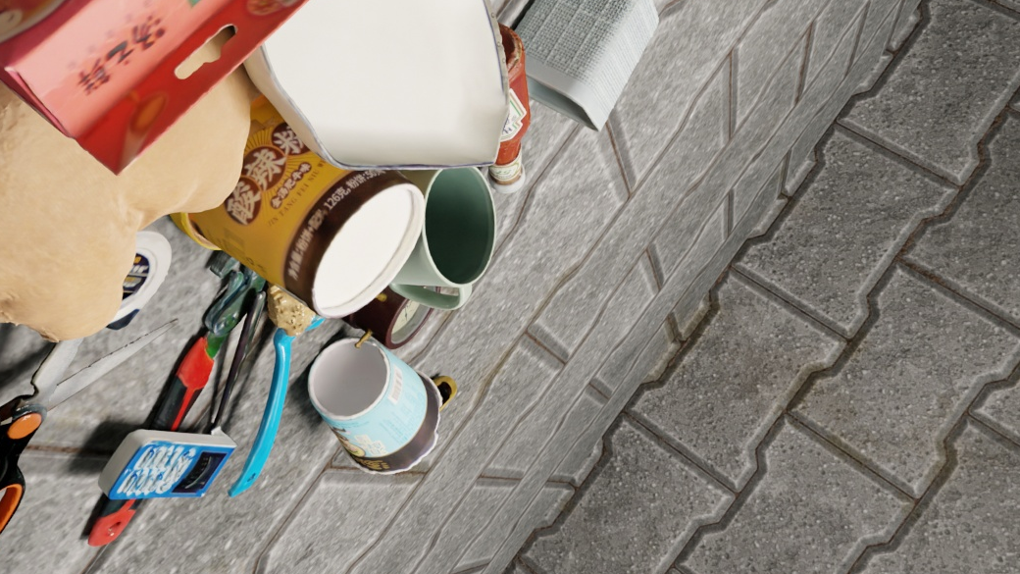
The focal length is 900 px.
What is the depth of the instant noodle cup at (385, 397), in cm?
83.0
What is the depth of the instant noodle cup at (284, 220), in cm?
53.5
